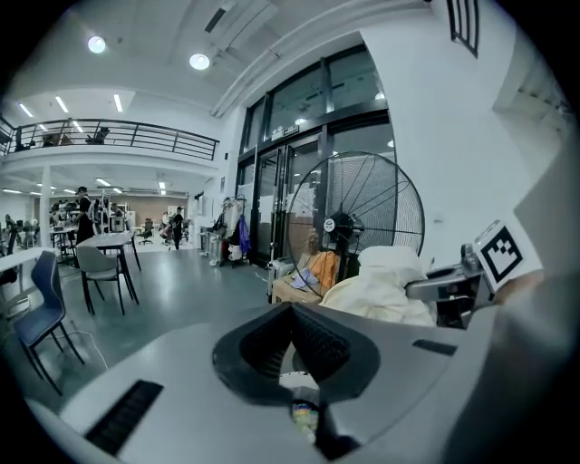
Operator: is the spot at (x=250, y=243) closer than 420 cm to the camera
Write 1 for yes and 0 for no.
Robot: 1
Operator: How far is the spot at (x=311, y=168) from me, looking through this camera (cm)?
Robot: 201.5 cm
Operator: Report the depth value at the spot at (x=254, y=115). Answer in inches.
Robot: 125.3 in
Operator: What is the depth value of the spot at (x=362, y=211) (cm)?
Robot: 152.6 cm
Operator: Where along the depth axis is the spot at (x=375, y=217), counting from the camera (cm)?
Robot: 142.2 cm
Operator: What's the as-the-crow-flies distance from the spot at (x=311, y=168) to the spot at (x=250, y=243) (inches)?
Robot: 78.2 in
